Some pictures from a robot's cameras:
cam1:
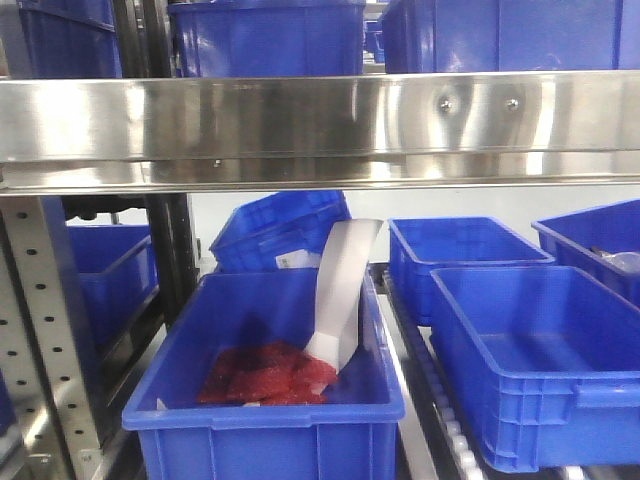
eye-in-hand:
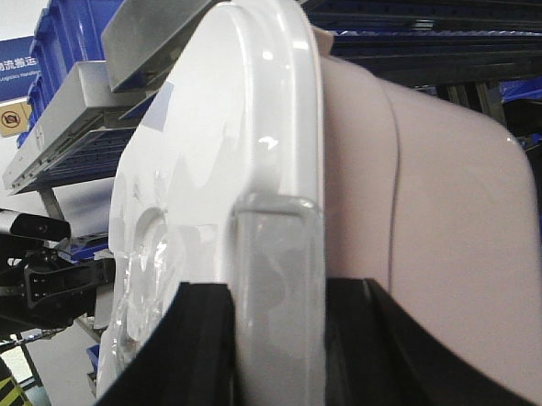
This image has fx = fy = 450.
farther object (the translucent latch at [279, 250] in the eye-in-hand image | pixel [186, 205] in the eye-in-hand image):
pixel [186, 205] in the eye-in-hand image
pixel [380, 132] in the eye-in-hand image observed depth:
5.5in
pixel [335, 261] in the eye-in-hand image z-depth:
4.9in
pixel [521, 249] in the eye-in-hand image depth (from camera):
6.8in
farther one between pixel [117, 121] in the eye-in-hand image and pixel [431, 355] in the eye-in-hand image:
pixel [117, 121] in the eye-in-hand image
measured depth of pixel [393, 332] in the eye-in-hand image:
3.4in
